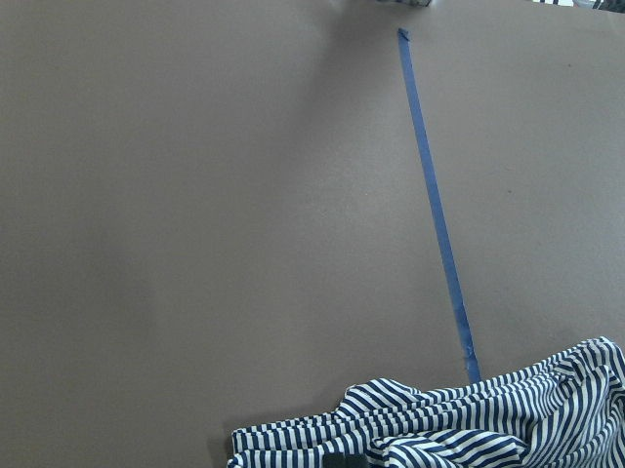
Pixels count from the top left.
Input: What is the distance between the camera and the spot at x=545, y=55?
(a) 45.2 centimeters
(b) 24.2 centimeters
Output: (a)
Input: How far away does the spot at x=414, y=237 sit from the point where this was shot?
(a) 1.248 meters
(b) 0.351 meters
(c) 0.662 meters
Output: (b)
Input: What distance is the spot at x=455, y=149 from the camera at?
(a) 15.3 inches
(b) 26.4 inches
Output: (a)
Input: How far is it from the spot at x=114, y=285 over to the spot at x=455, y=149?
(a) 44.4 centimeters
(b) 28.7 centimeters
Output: (b)
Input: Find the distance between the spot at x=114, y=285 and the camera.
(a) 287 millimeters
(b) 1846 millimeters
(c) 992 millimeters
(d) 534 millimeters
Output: (a)
